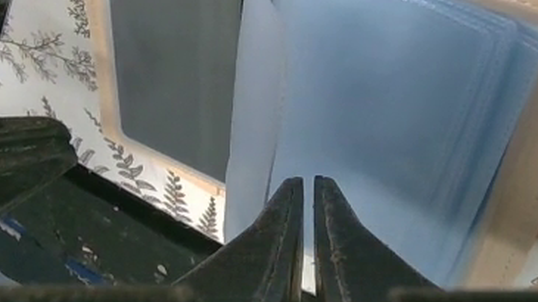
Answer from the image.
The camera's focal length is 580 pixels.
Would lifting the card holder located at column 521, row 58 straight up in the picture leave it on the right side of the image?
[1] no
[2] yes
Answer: 2
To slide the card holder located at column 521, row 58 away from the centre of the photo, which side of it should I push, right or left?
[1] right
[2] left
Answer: 2
